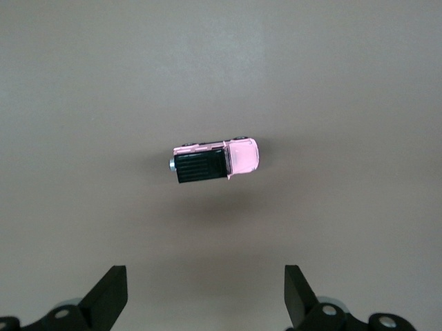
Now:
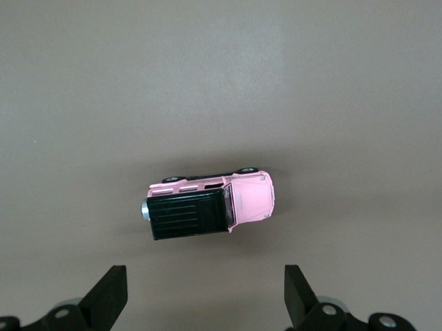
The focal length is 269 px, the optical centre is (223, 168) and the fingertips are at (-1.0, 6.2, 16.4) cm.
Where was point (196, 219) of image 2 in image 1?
[206, 169]
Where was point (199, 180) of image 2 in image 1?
[208, 144]
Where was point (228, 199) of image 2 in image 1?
[227, 157]
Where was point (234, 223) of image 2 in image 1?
[231, 173]
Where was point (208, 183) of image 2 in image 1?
[214, 146]
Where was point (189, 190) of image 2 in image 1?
[201, 150]
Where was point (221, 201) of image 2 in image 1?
[223, 158]
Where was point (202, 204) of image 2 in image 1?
[210, 159]
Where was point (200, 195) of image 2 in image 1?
[209, 153]
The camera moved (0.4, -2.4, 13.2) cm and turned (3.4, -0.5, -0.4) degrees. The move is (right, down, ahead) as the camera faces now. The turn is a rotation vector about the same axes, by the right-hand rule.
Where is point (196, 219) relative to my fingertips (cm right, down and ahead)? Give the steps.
In image 1: (206, 169)
Lens distortion: small
With the camera's turn undone = (206, 169) rotated by (-3.4, 0.5, 0.4) degrees = (208, 185)
Disparity in y = 185 - 219 = -34 px
Pixels from centre = 185 - 168 = 17 px
Depth = (focal length * move down - pixels from centre * move ahead) / disparity = (269 * (-2.4) - 17 * 13.2) / (-34) = (-645.6 - 224.4) / (-34) = -870 / (-34) = 25.6 cm
Right of the camera = (x - centre x) * depth / focal length = (196 - 223) * 25.6 / 269 = -2.6 cm
Down from the camera = (y - centre y) * depth / focal length = (219 - 168) * 25.6 / 269 = 4.9 cm
Offset = (right, down, depth) - fingertips = (-2.6, 4.9, 25.6) - (-1.0, 6.2, 16.4) = (-1.6, -1.3, 9.2) cm
Between the fingers? no
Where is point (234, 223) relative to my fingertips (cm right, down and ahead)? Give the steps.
In image 1: (231, 173)
Lens distortion: small
With the camera's turn undone = (231, 173) rotated by (-3.4, 0.5, 0.4) degrees = (233, 189)
Disparity in y = 189 - 223 = -34 px
Pixels from centre = 189 - 168 = 21 px
Depth = (focal length * move down - pixels from centre * move ahead) / disparity = (269 * (-2.4) - 21 * 13.2) / (-34) = (-645.6 - 277.2) / (-34) = -922.8 / (-34) = 27.1 cm
Right of the camera = (x - centre x) * depth / focal length = (234 - 223) * 27.1 / 269 = 1.1 cm
Down from the camera = (y - centre y) * depth / focal length = (223 - 168) * 27.1 / 269 = 5.5 cm
Offset = (right, down, depth) - fingertips = (1.1, 5.5, 27.1) - (-1.0, 6.2, 16.4) = (2.1, -0.7, 10.7) cm
Between the fingers? no
